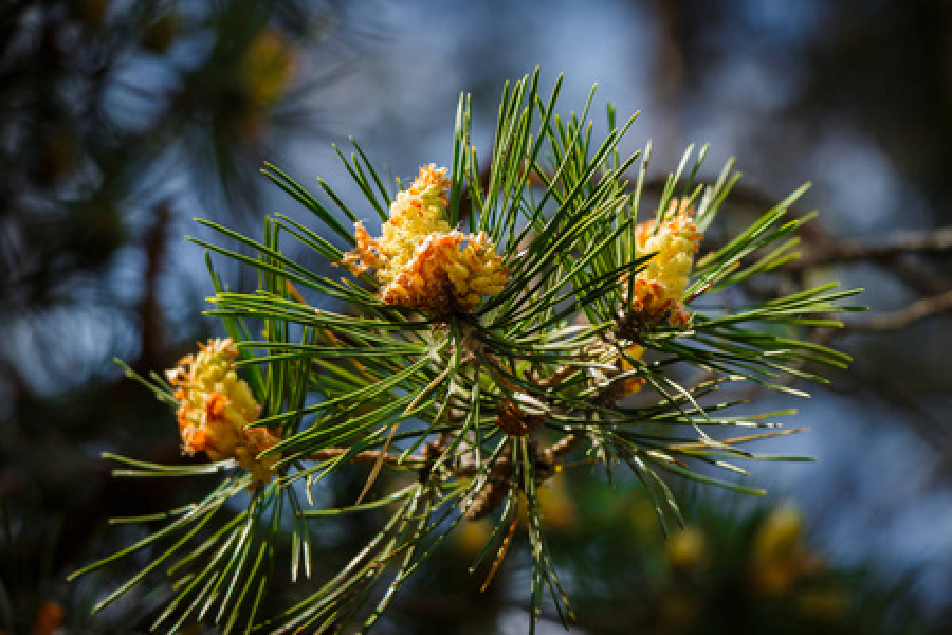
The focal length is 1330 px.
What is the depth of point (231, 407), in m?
0.25
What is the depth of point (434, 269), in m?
0.23
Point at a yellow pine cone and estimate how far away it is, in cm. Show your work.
Position in the image: (428, 252)
Edge pixels: (358, 223), (493, 295)
Span in pixels = sqrt((493 - 358)^2 + (295 - 223)^2) = 153 px
Actual span: about 2.7 cm
Distance from the camera = focal length * actual span / span in pixels = 1330 * 2.7 / 153 = 23.5 cm
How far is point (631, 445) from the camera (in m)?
0.25
